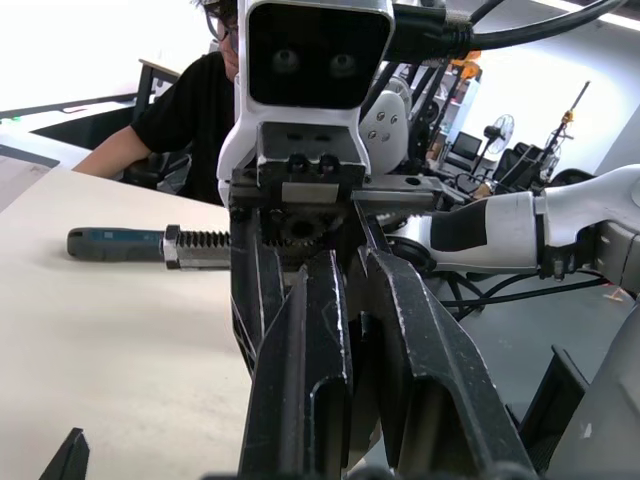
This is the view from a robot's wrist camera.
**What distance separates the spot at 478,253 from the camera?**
around 31.7 centimeters

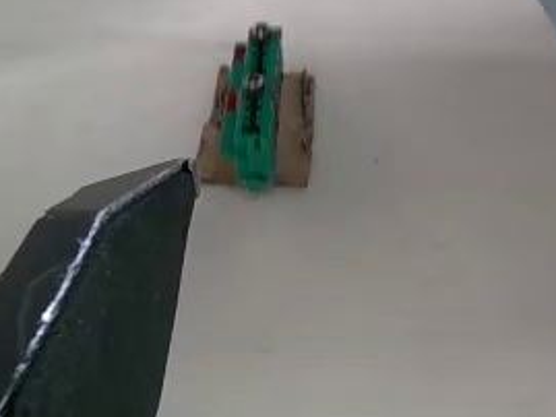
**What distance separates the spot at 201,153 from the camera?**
around 20.3 centimeters

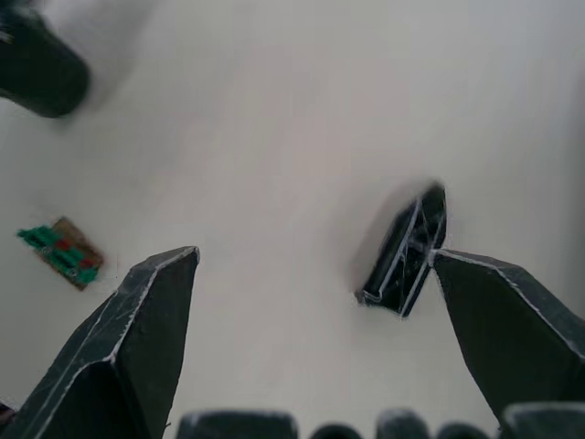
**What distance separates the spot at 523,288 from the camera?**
around 7.1 centimeters

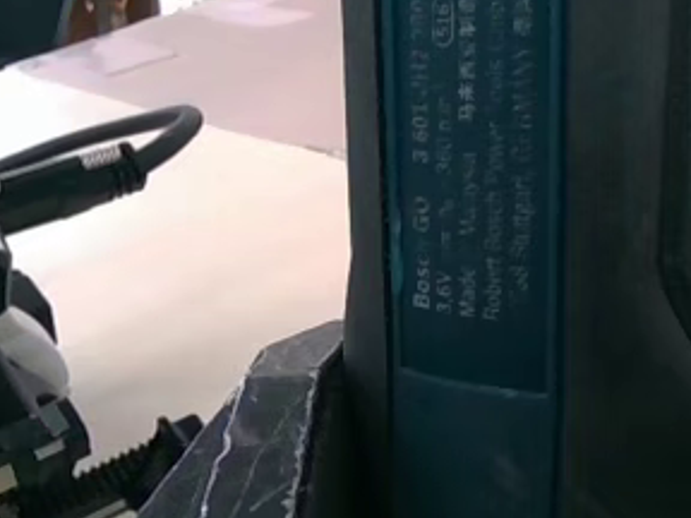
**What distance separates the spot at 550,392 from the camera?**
around 6.7 centimeters

